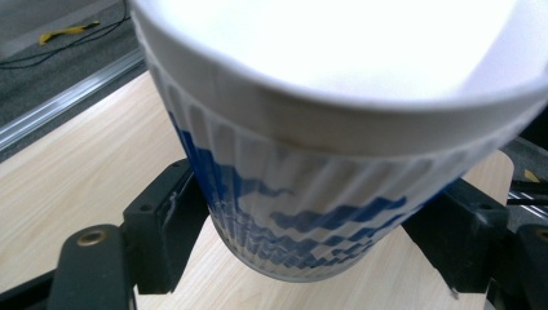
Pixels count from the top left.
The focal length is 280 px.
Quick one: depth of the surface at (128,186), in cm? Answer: 37.0 centimetres
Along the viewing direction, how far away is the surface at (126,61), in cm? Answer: 134.2 centimetres
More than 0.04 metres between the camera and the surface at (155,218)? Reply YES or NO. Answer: YES
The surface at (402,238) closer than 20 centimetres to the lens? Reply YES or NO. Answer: NO
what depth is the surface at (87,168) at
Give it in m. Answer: 0.376 metres
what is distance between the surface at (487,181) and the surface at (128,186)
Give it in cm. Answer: 54.9 centimetres
